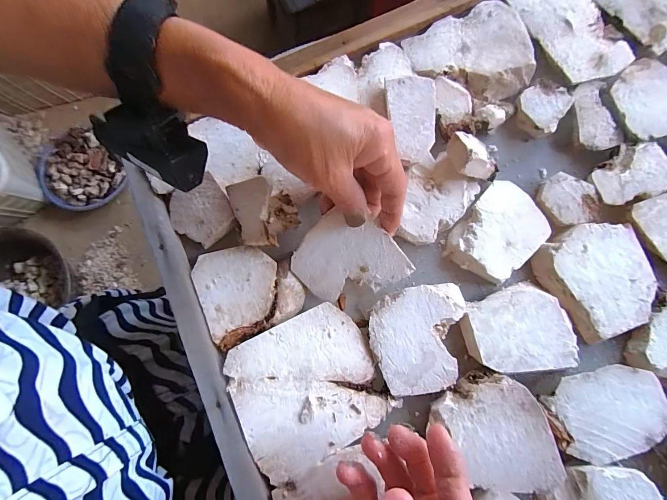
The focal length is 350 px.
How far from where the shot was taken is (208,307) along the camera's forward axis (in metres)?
0.27

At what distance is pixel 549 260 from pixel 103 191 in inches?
51.62

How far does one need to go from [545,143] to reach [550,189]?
50 mm

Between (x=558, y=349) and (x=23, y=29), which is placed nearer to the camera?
(x=23, y=29)

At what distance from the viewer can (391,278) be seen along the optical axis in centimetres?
27.4

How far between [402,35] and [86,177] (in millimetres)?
1228

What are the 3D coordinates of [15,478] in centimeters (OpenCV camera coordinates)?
(-15.4, 11.1, 16.7)

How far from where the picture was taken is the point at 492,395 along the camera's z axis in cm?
25.2

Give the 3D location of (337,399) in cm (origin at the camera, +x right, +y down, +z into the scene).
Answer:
(0.3, 11.1, 25.6)

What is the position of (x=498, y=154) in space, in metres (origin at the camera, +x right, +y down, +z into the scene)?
(0.150, -0.086, 0.315)

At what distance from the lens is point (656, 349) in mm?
260

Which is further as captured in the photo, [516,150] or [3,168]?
[3,168]

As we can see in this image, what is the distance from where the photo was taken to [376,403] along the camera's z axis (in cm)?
25.9

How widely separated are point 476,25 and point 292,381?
1.139ft

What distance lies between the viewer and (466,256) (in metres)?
0.28

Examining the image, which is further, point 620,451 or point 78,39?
point 620,451

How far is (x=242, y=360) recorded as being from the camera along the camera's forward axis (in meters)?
0.26

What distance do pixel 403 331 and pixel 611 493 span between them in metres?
0.17

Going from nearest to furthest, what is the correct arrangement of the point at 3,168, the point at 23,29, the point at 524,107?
the point at 23,29, the point at 524,107, the point at 3,168

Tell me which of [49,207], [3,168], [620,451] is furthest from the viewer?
[49,207]

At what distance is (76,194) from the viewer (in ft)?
3.80

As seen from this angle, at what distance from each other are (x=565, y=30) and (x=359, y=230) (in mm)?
265

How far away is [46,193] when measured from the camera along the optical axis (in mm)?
1174
